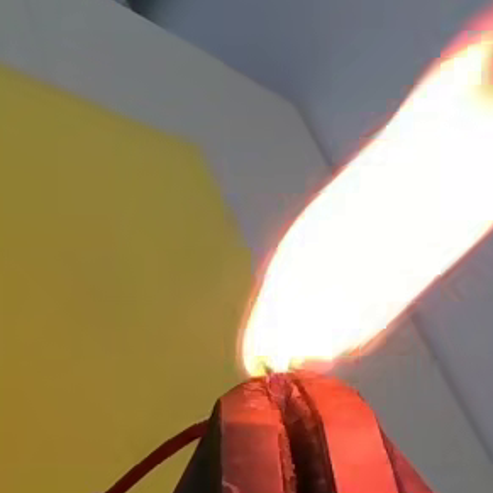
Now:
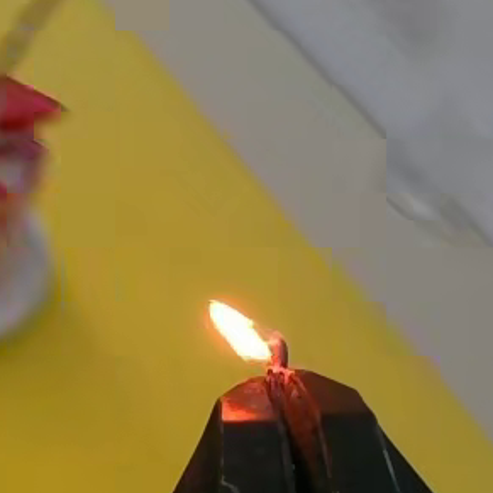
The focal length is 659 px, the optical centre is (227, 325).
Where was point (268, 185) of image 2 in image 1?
out of view
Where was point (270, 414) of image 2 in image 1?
on the gripper
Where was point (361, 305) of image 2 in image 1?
out of view
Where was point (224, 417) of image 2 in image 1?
on the gripper
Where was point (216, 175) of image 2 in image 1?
out of view
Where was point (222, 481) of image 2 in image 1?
on the gripper
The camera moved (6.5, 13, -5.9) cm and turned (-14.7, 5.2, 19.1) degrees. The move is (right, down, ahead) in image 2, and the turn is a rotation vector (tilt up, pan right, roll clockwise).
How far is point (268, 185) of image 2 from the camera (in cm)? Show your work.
In image 1: out of view, so can't triangulate
Depth by eye ~ 48.0 cm
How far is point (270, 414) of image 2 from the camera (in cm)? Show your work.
In image 1: it moves with the camera, so can't triangulate
Depth by eye ~ 8.1 cm
